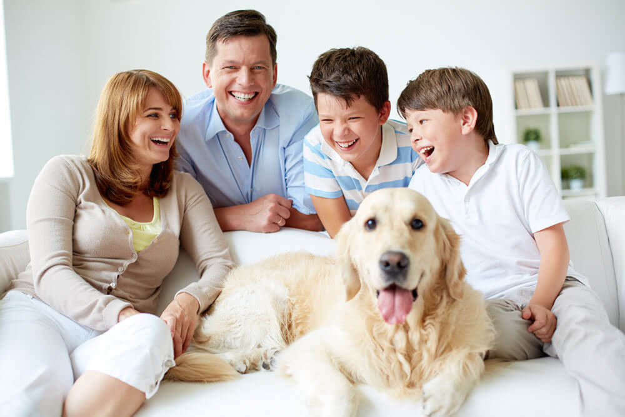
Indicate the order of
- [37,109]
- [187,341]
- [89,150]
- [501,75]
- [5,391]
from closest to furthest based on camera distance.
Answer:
1. [5,391]
2. [187,341]
3. [89,150]
4. [37,109]
5. [501,75]

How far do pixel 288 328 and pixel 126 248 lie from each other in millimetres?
659

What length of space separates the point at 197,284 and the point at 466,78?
1.28 m

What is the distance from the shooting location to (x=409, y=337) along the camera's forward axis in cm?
121

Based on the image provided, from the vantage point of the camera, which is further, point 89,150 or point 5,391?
point 89,150

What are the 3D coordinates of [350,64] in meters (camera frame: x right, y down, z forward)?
(0.16, -0.61, 2.00)

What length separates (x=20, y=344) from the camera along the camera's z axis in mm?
1342

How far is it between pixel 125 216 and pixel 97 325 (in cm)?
45

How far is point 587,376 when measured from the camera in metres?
1.19

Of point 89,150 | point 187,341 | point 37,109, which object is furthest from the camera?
point 37,109

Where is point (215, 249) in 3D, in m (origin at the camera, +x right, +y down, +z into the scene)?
(-0.40, 0.17, 1.97)

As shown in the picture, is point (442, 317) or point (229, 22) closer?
point (442, 317)

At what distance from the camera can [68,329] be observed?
5.12 ft

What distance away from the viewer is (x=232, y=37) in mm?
2188

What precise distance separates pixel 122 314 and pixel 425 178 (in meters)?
1.20

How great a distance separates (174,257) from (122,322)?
1.82 ft

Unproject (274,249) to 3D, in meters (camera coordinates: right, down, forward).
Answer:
(-0.17, 0.18, 2.11)

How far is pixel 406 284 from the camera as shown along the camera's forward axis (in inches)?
43.4

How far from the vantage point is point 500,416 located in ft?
3.79

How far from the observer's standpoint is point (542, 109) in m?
5.28

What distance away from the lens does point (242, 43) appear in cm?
219

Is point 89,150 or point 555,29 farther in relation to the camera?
point 555,29

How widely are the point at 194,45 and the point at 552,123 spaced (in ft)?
13.8
